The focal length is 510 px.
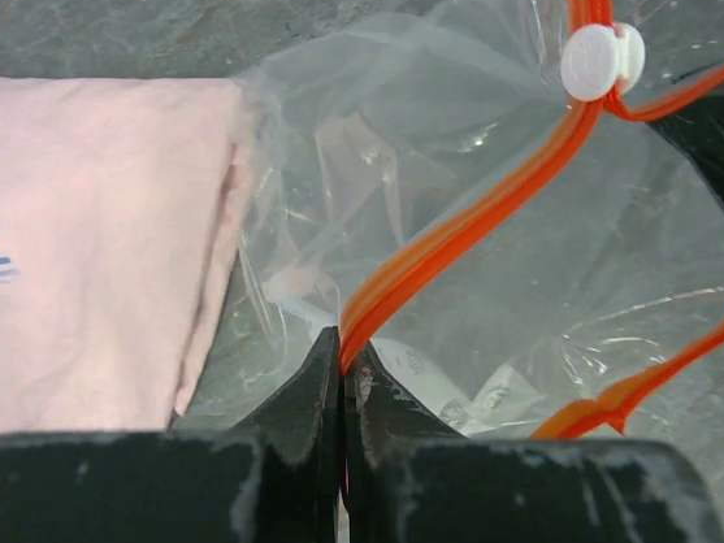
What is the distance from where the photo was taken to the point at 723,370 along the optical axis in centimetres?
34.4

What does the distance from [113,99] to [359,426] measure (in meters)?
0.362

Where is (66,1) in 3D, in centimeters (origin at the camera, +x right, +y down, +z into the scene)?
(-23.3, -21.3, 39.1)

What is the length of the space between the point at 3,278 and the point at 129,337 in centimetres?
10.9

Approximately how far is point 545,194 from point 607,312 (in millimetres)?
92

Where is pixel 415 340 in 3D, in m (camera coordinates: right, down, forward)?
(0.038, 0.050, 0.366)

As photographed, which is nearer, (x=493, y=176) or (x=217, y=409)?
(x=493, y=176)

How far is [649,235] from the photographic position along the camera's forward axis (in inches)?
13.70

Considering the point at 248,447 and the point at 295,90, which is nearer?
the point at 248,447

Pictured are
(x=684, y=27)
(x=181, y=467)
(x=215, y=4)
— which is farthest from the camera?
(x=215, y=4)

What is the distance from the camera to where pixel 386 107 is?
0.366 meters

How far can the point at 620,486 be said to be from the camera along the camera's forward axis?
1.25 inches

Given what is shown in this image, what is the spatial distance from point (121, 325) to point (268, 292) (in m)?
0.110

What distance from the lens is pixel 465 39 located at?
36.0cm

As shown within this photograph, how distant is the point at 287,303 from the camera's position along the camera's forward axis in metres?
0.376

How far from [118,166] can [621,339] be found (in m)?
0.373

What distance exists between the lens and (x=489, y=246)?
360 millimetres

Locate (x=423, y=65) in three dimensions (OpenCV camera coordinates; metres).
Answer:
(0.044, -0.148, 0.363)

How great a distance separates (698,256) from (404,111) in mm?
224

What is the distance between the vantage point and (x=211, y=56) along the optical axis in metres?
0.379

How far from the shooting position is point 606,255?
35.1 centimetres

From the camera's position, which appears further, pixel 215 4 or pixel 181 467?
pixel 215 4

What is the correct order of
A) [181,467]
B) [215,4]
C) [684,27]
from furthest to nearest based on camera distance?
[215,4] → [684,27] → [181,467]
